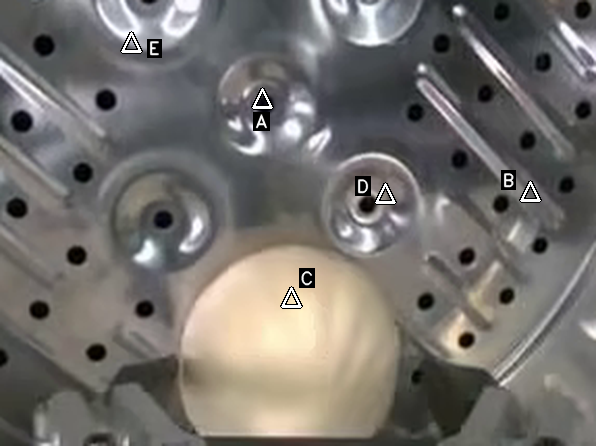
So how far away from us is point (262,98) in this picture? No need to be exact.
22 cm
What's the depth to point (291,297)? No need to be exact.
21 cm
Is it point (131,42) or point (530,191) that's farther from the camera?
point (530,191)
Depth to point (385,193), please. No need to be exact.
24 cm
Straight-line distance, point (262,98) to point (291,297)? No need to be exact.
7 cm
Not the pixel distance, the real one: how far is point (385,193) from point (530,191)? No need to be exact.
6 cm
